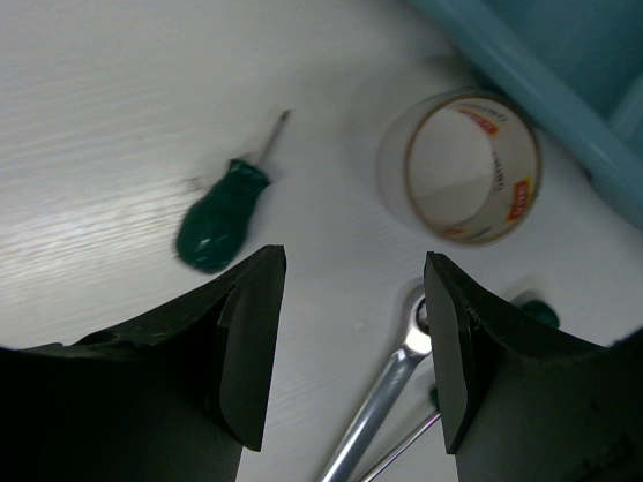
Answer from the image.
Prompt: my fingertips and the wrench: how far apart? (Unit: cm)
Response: ~15.5cm

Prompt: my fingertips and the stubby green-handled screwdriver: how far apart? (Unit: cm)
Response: ~10.3cm

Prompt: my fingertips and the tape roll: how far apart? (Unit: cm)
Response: ~15.9cm

